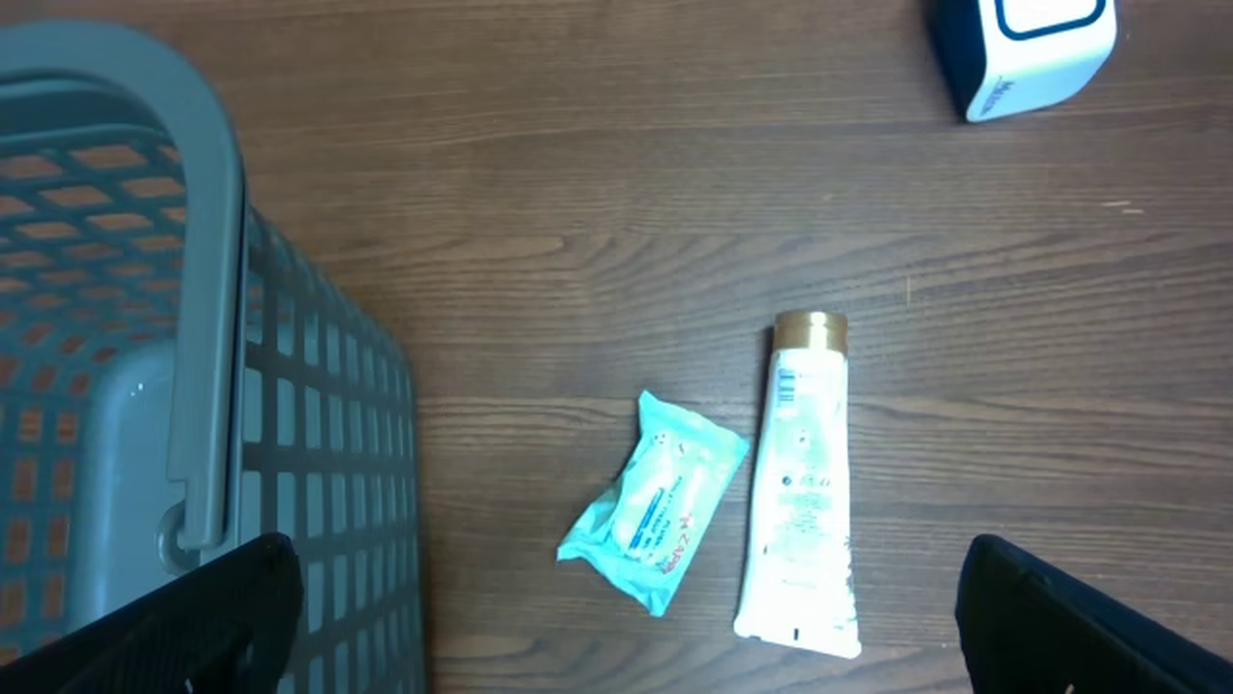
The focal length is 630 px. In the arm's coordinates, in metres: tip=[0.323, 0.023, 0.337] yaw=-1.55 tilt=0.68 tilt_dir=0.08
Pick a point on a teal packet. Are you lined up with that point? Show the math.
Teal packet: pixel (636, 533)
Going straight down, the gripper lands at: (638, 511)
Error right in the image ≈ -0.001 m
Error up in the image ≈ -0.013 m
Image right, in the arm's axes = (cos(yaw), sin(yaw)) = (cos(-1.55), sin(-1.55)) = (0.021, -1.000)
Image up, in the arm's axes = (-sin(yaw), cos(yaw)) = (1.000, 0.021)
Move = error right * image right + error up * image up = -0.001 * (0.021, -1.000) + (-0.013) * (1.000, 0.021) = (-0.013, 0.001) m
Goal = tip + move = (0.323, 0.023) + (-0.013, 0.001) = (0.310, 0.024) m
Distance to move = sqrt((-0.013)^2 + 0.001^2) = 0.013 m
Lined up (within 0.02 m)? 0.013 < 0.02, so yes
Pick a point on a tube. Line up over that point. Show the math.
Tube: pixel (798, 600)
Going straight down, the gripper lands at: (638, 511)
Error right in the image ≈ 0.099 m
Error up in the image ≈ -0.052 m
Image right, in the arm's axes = (cos(yaw), sin(yaw)) = (cos(-1.55), sin(-1.55)) = (0.021, -1.000)
Image up, in the arm's axes = (-sin(yaw), cos(yaw)) = (1.000, 0.021)
Move = error right * image right + error up * image up = 0.099 * (0.021, -1.000) + (-0.052) * (1.000, 0.021) = (-0.050, -0.100) m
Goal = tip + move = (0.323, 0.023) + (-0.050, -0.100) = (0.273, -0.077) m
Distance to move = sqrt((-0.050)^2 + (-0.100)^2) = 0.112 m
Already lined up (within 0.02 m)? 0.112 >= 0.02, so no
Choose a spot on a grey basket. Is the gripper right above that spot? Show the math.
Grey basket: pixel (207, 396)
Going straight down, the gripper lands at: (638, 511)
Error right in the image ≈ -0.116 m
Error up in the image ≈ 0.035 m
Image right, in the arm's axes = (cos(yaw), sin(yaw)) = (cos(-1.55), sin(-1.55)) = (0.021, -1.000)
Image up, in the arm's axes = (-sin(yaw), cos(yaw)) = (1.000, 0.021)
Move = error right * image right + error up * image up = -0.116 * (0.021, -1.000) + 0.035 * (1.000, 0.021) = (0.033, 0.117) m
Goal = tip + move = (0.323, 0.023) + (0.033, 0.117) = (0.356, 0.140) m
Distance to move = sqrt(0.033^2 + 0.117^2) = 0.122 m
Lined up (within 0.02 m)? 0.122 >= 0.02, so no
